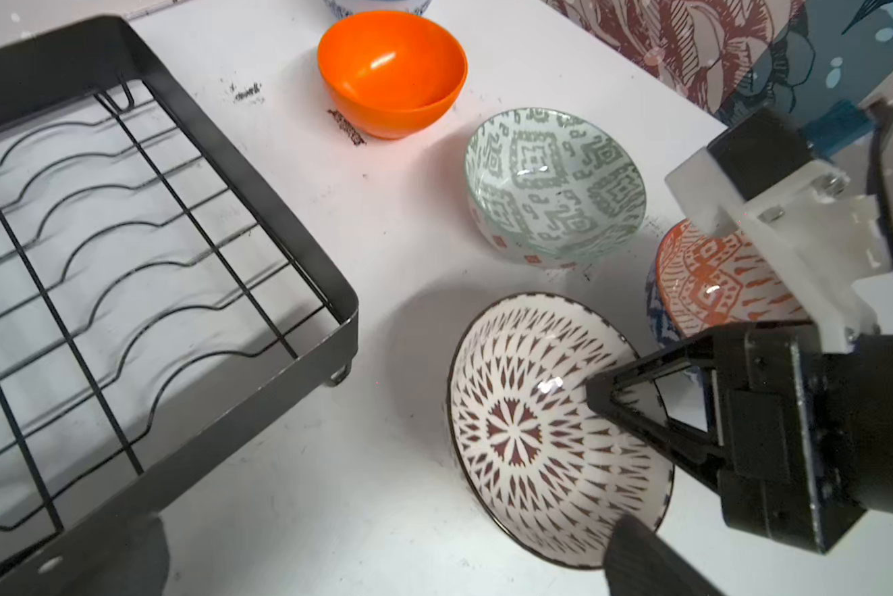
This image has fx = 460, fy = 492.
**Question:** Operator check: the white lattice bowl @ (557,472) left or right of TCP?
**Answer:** From what I can see, right.

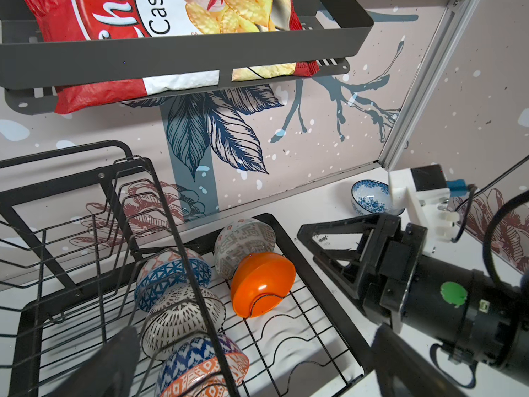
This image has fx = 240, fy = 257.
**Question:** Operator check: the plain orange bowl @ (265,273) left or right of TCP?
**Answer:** From what I can see, right.

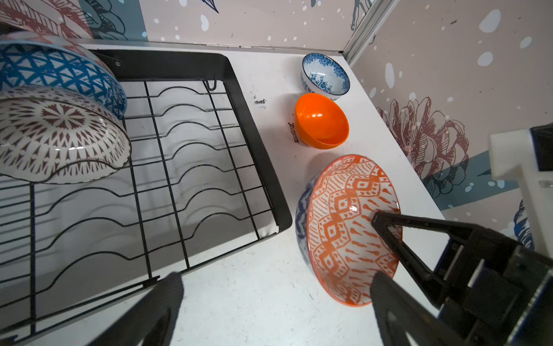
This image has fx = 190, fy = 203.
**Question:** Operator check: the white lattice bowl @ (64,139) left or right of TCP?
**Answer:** From what I can see, left.

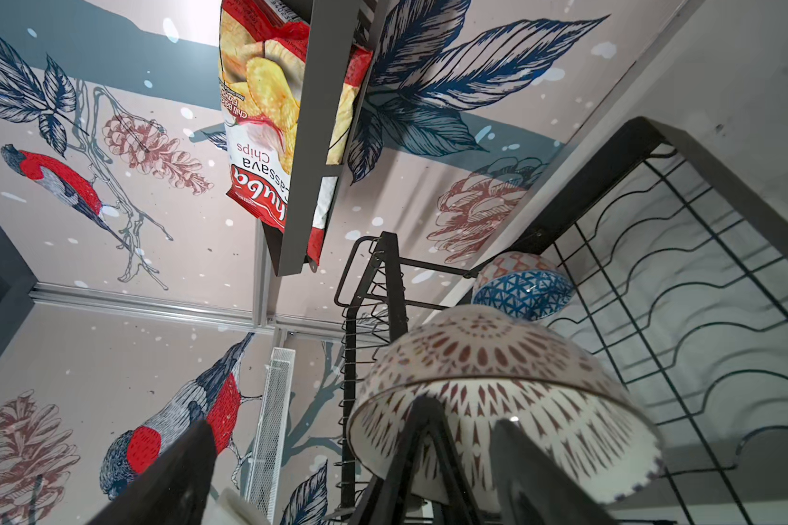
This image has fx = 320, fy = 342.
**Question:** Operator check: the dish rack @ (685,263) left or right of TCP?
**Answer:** From what I can see, right.

